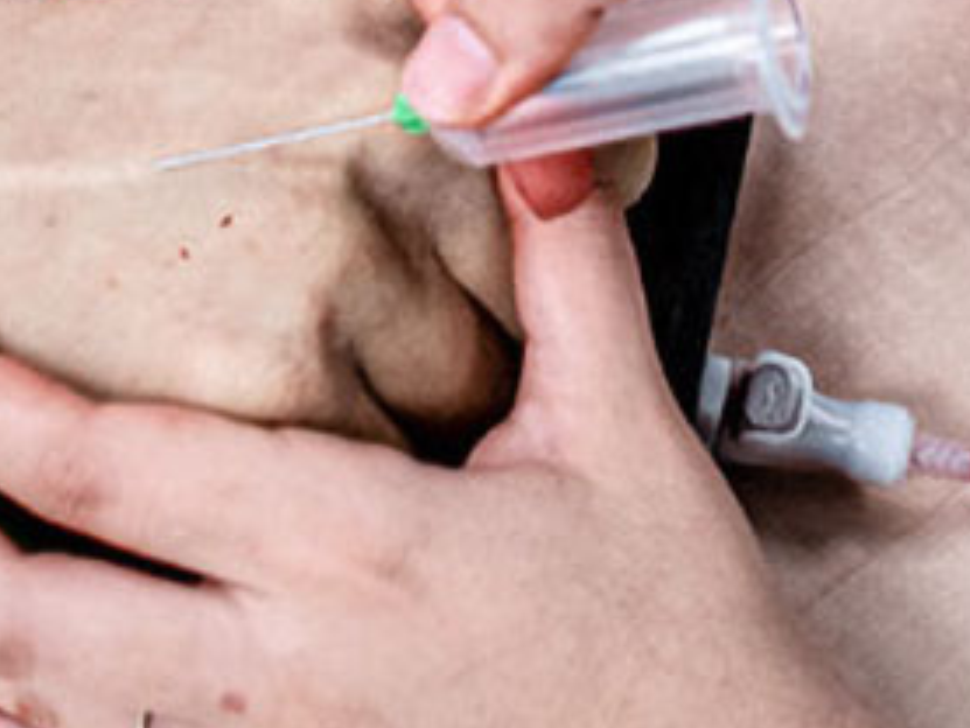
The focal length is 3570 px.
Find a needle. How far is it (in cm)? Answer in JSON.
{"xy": [278, 141], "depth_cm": 56.1}
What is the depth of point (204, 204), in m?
0.557
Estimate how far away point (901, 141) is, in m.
0.632
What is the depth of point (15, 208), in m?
0.561
